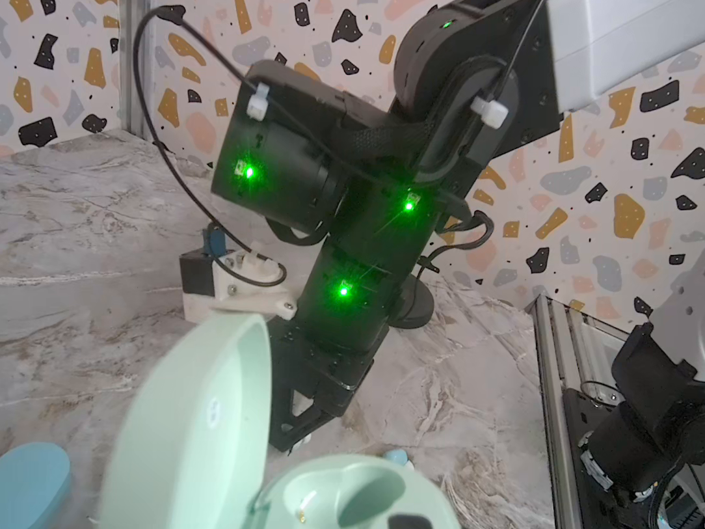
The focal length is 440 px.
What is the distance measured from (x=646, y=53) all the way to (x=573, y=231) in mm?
500

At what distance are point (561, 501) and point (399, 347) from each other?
0.21 meters

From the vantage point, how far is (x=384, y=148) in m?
0.22

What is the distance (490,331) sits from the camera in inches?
22.43

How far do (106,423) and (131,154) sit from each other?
1.518ft

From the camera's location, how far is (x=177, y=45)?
72.4 centimetres

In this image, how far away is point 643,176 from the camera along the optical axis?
2.011 feet

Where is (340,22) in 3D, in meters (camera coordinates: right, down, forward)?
(-0.017, -0.312, 0.649)

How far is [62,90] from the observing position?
0.64m

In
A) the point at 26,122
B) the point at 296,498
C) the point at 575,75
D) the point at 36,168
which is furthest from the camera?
the point at 26,122

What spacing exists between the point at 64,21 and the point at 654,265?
88.2 cm

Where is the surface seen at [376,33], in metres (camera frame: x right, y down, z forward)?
(0.033, -0.295, 0.642)

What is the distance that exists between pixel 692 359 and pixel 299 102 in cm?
32.9

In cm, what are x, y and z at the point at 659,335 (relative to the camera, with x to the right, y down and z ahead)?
(25.1, 5.6, 35.2)

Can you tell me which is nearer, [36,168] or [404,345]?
[404,345]

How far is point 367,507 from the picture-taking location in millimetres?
81

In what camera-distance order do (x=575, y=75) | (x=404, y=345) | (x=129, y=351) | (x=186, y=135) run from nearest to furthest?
1. (x=575, y=75)
2. (x=129, y=351)
3. (x=404, y=345)
4. (x=186, y=135)

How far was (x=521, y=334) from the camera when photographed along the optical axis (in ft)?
1.94

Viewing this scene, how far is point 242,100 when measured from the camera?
212 mm

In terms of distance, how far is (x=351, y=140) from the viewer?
22.2 cm

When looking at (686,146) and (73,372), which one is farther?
(686,146)

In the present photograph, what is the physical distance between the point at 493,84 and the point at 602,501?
366 millimetres

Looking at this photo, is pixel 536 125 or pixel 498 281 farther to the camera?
pixel 498 281
